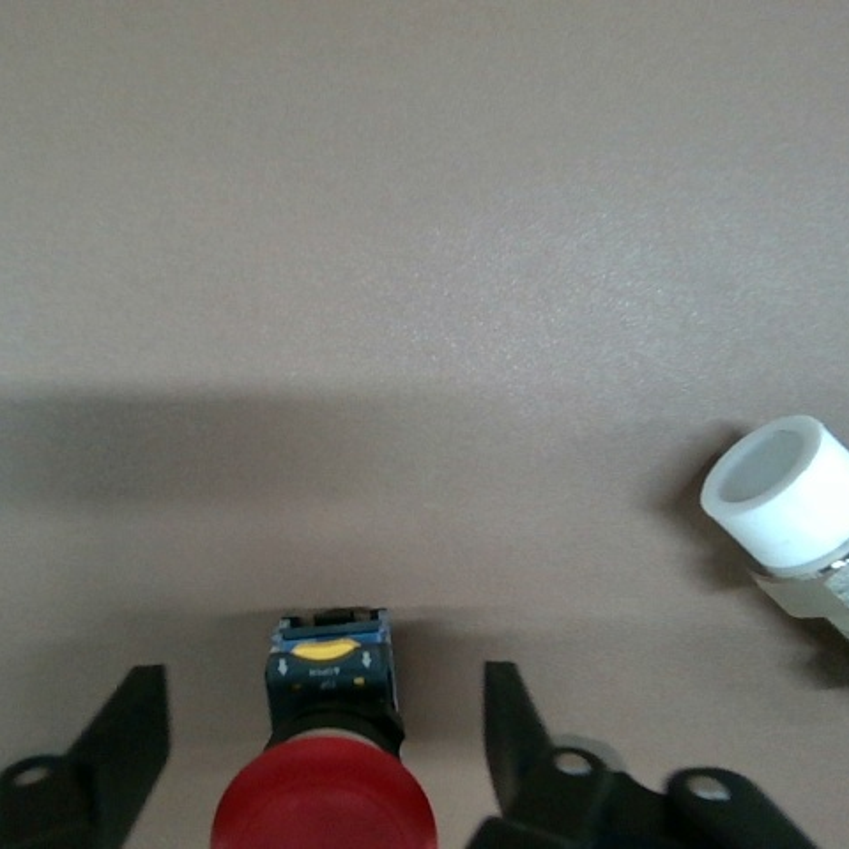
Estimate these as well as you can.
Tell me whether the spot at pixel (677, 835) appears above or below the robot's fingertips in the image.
below
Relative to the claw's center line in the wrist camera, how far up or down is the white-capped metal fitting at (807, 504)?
up by 1.9 in
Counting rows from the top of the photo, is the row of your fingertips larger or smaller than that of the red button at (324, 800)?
smaller
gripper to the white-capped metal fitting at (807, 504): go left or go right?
right
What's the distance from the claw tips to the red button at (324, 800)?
2.1 in
